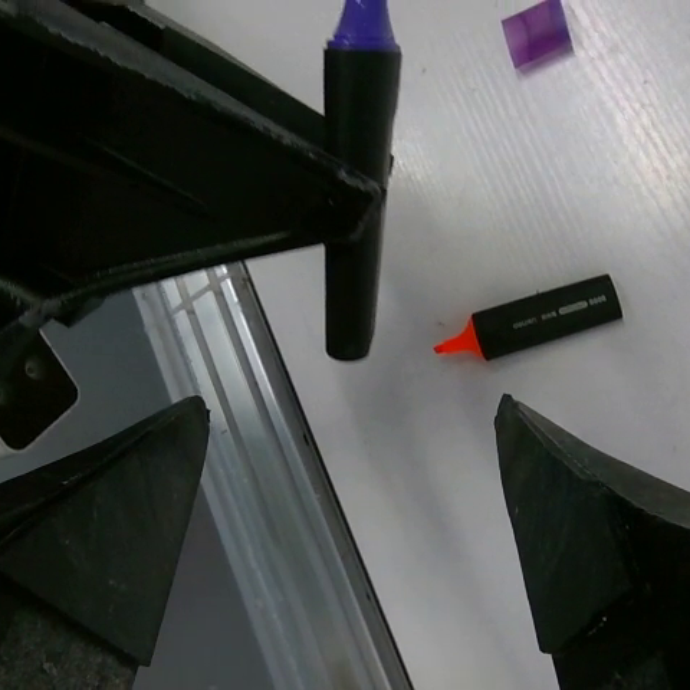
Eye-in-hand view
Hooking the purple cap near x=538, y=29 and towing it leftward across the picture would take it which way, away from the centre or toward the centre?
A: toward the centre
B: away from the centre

A

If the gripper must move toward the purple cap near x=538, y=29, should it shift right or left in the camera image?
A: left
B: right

B

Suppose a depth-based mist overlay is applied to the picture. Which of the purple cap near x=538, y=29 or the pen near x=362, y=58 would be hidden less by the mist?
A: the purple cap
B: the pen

B

